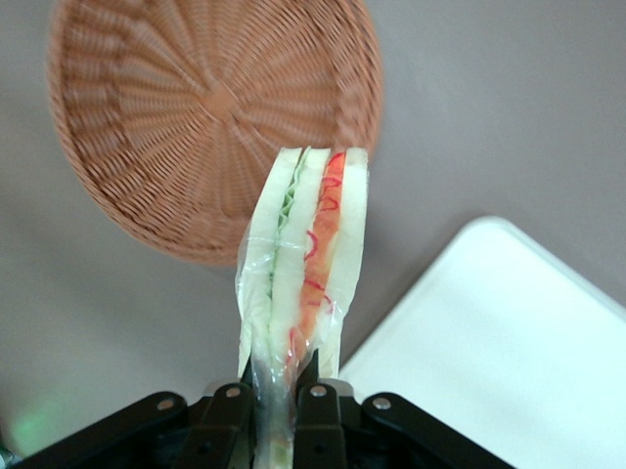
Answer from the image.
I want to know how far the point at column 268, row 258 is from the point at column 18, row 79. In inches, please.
16.0 in.
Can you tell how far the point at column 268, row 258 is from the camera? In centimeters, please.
15.3 cm.
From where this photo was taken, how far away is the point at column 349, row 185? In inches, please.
7.0 in.
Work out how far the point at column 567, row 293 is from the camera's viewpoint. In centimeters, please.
38.4 cm.
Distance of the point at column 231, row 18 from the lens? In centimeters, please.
33.8 cm.
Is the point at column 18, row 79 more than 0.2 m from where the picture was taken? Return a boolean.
True
